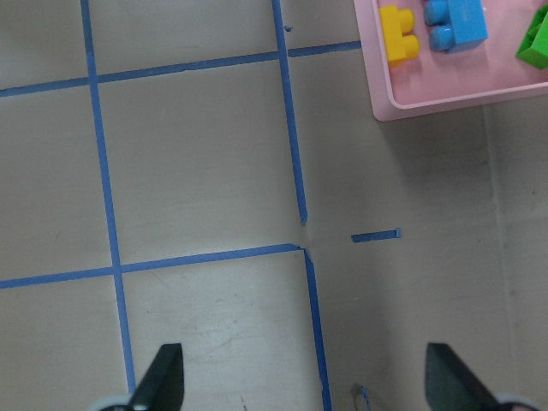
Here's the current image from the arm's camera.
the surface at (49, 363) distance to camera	498 millimetres
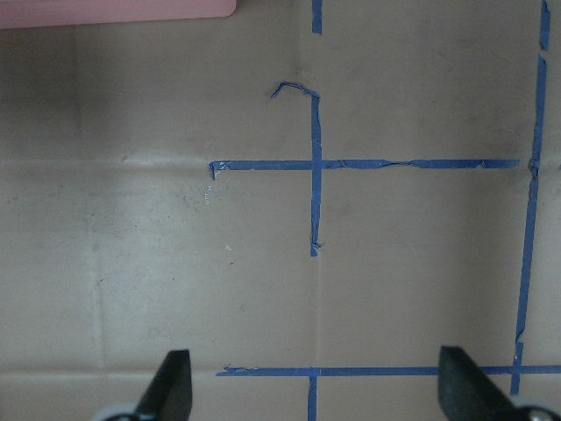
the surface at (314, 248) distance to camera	456 millimetres
